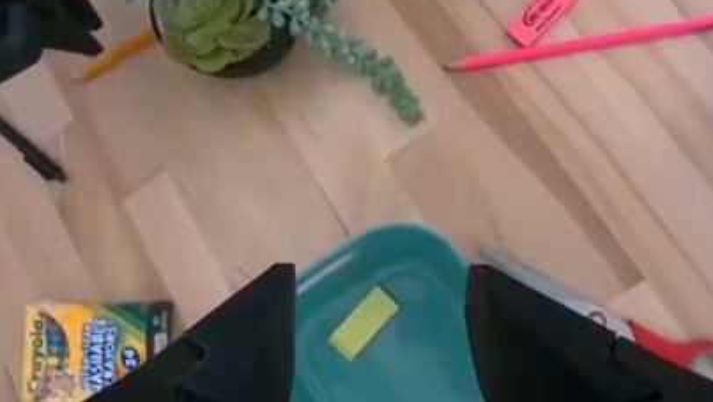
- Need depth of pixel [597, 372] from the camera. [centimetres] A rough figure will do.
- about 7 centimeters
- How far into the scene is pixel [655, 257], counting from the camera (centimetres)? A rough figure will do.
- about 36 centimeters
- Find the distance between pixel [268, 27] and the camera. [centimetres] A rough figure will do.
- about 35 centimeters
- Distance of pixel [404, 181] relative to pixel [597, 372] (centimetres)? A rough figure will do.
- about 32 centimeters
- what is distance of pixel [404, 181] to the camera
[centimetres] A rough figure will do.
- about 39 centimeters
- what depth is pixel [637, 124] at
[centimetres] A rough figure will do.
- about 37 centimeters
